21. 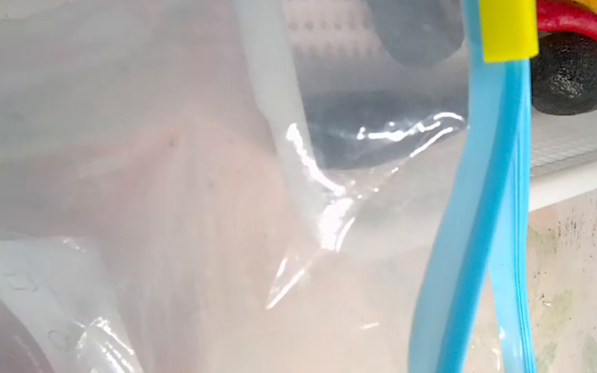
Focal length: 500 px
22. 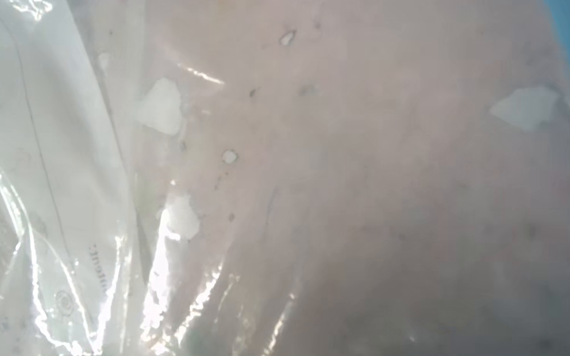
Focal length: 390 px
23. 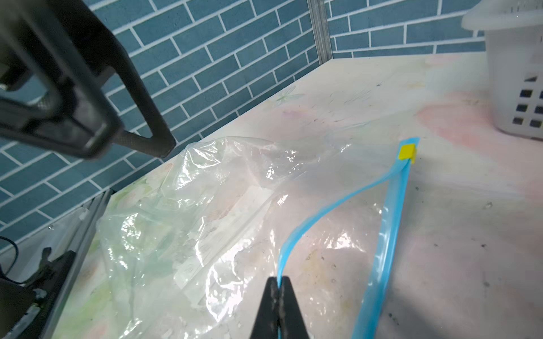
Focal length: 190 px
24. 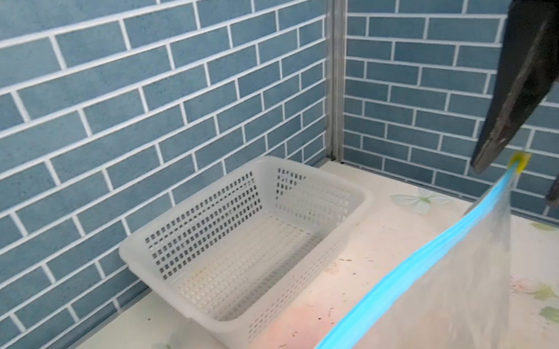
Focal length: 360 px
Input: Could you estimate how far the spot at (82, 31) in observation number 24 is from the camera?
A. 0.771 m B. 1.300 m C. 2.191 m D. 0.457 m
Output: D
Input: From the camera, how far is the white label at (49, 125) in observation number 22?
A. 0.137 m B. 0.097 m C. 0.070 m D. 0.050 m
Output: A
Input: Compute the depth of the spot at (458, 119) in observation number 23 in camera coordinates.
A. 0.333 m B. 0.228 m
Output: B
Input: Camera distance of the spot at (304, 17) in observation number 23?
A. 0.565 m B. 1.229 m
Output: A
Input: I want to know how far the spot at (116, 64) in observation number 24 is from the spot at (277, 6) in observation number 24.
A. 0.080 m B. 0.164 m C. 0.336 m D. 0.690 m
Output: C
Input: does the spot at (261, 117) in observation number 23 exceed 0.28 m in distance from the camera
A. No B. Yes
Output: B
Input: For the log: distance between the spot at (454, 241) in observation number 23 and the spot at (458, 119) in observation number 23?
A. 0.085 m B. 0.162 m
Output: B
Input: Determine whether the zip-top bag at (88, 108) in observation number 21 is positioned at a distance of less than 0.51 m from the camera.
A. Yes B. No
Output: A
